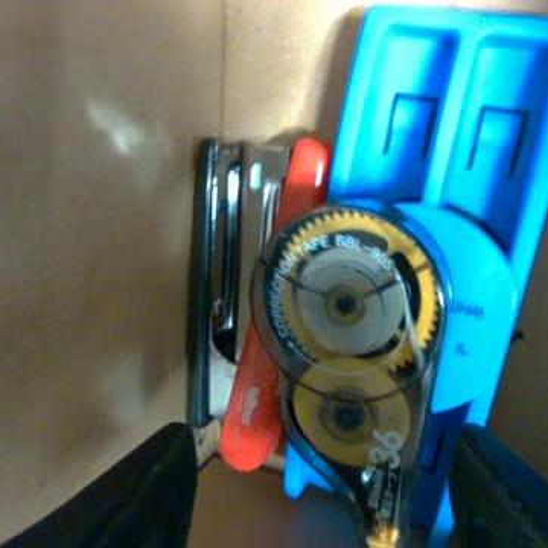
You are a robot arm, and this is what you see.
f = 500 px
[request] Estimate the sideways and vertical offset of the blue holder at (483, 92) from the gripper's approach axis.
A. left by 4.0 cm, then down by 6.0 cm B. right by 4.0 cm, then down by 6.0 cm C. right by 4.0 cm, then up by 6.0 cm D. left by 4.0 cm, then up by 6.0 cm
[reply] C.
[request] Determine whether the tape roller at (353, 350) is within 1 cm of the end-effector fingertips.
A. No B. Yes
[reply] A.
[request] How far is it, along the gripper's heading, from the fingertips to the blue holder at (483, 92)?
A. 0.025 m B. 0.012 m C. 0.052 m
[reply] C.
